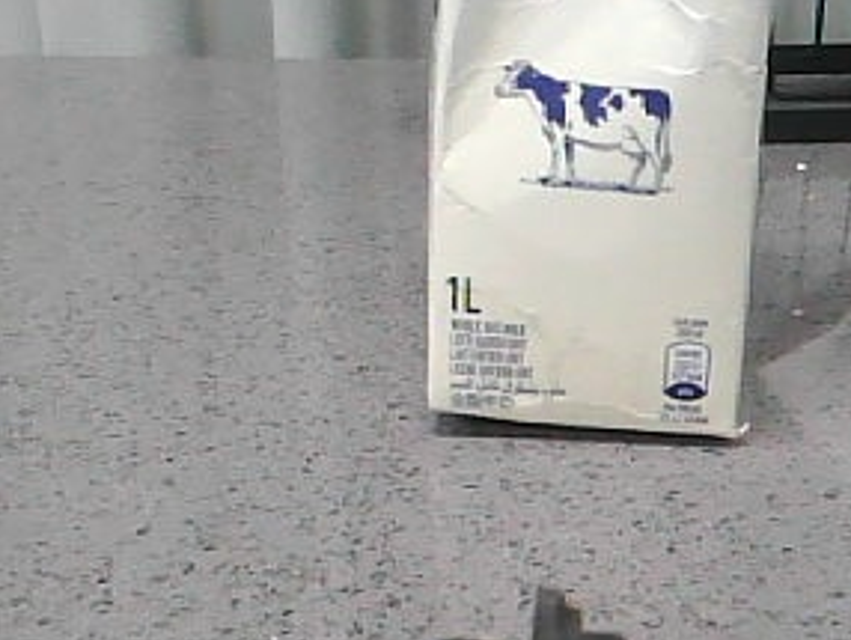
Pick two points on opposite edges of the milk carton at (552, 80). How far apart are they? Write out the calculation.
Real span ≈ 7.1 cm
Edge pixels: (432, 72), (762, 95)
Span in pixels = sqrt((762 - 432)^2 + (95 - 72)^2) = 331 px
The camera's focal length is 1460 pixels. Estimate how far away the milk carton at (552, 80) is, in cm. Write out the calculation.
Distance from the camera = focal length * real span / span in pixels = 1460 * 7.1 / 331 = 31.3 cm
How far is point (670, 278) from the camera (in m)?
0.33
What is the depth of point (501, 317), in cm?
33.9
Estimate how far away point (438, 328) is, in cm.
34.3
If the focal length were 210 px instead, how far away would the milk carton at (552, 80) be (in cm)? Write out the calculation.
Distance from the camera = focal length * real span / span in pixels = 210 * 7.1 / 331 = 4.5 cm
